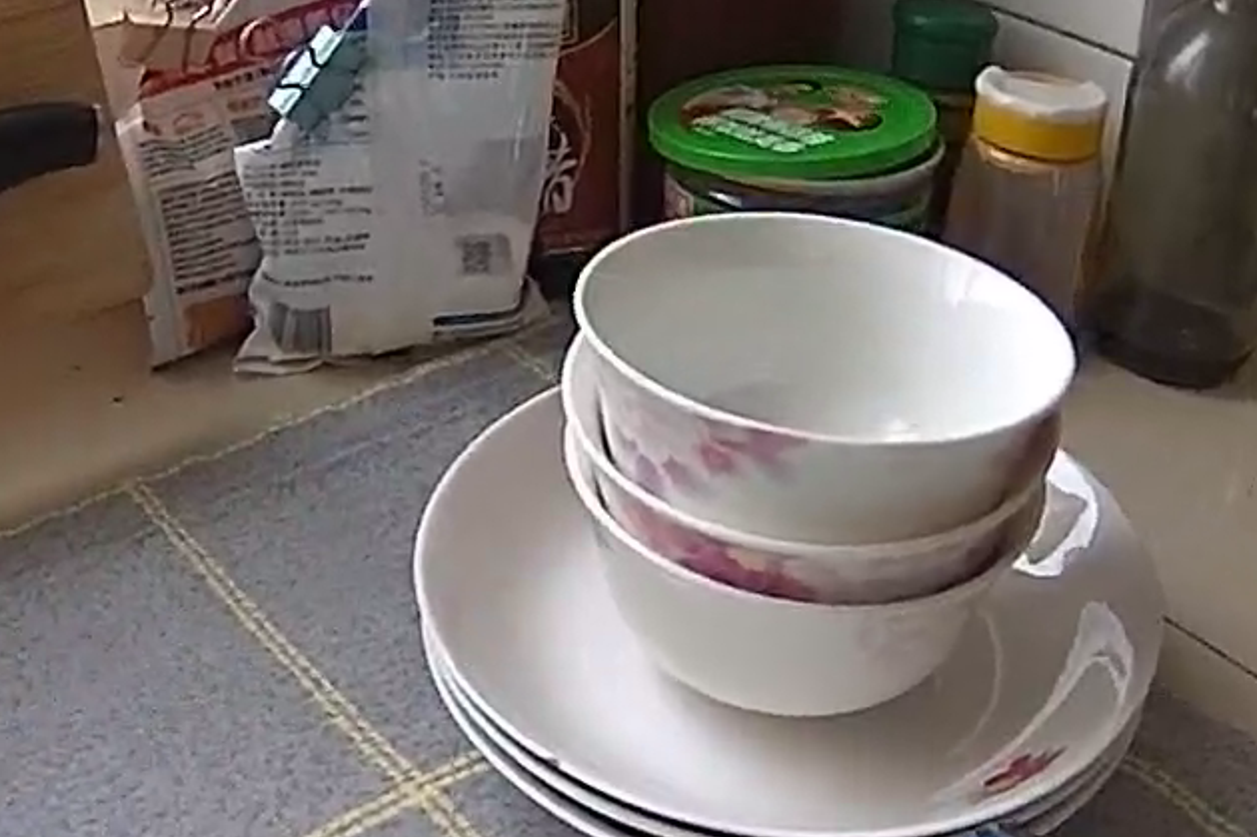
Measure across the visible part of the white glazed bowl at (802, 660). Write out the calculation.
True size: about 8.1 cm
Edge pixels: (595, 546), (939, 664)
Size in the image = sqrt((939 - 595)^2 + (664 - 546)^2) = 364 px
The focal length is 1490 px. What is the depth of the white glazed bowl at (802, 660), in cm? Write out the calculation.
Distance = focal length * true size / size in the image = 1490 * 8.1 / 364 = 33.2 cm
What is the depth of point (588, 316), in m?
0.321
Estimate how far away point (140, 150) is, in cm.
49.4
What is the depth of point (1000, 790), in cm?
30.0
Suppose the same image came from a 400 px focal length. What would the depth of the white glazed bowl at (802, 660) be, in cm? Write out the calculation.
Distance = focal length * true size / size in the image = 400 * 8.1 / 364 = 8.9 cm
